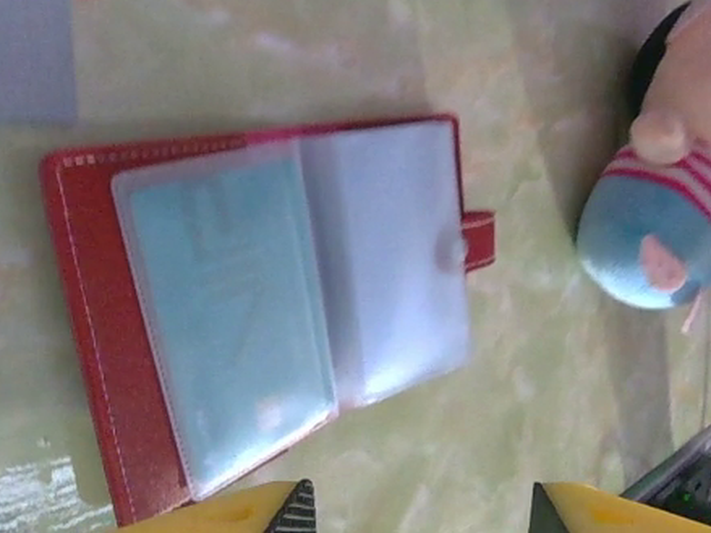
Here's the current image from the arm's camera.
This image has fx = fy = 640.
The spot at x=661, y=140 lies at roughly 29cm from the camera.
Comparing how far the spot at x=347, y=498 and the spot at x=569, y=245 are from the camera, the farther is the spot at x=569, y=245.
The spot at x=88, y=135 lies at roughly 17cm from the camera.
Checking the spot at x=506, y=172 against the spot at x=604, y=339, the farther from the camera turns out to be the spot at x=604, y=339.
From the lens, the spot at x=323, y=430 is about 24cm away.
